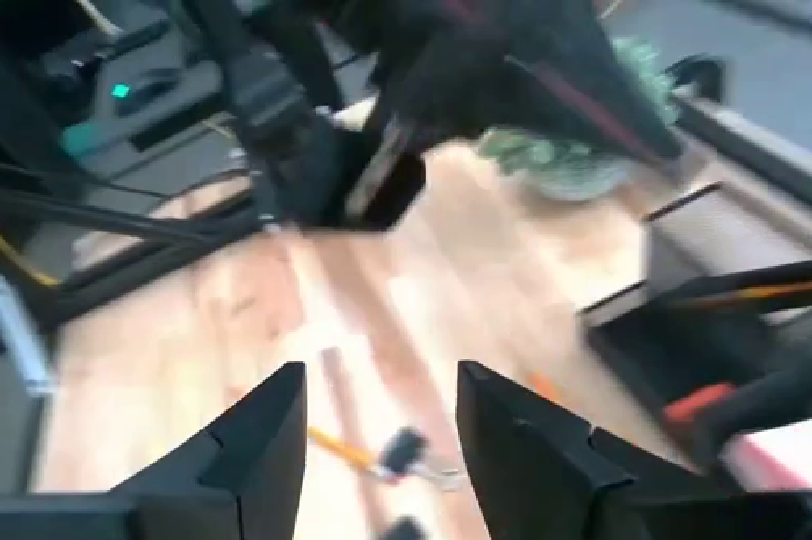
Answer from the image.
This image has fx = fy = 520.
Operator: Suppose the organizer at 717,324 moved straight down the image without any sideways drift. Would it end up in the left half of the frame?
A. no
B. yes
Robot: A
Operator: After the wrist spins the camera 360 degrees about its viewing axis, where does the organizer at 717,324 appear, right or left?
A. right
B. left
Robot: A
